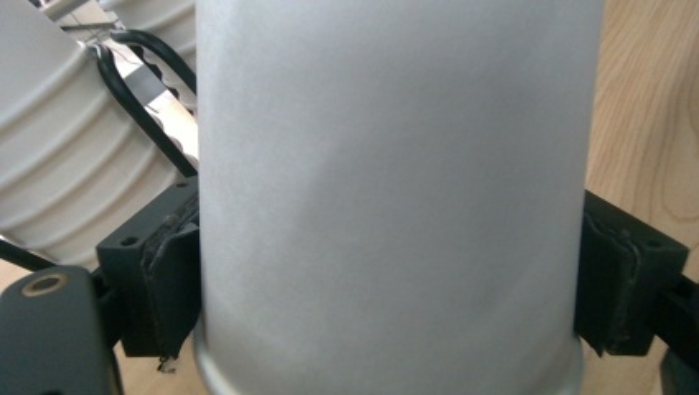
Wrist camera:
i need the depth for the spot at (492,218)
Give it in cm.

5.3 centimetres

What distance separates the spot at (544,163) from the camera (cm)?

5.5 centimetres

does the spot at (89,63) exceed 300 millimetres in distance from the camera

No

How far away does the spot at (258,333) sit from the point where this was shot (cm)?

6.3 centimetres

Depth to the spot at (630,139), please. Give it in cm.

18.0 centimetres

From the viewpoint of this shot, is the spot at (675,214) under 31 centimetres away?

Yes

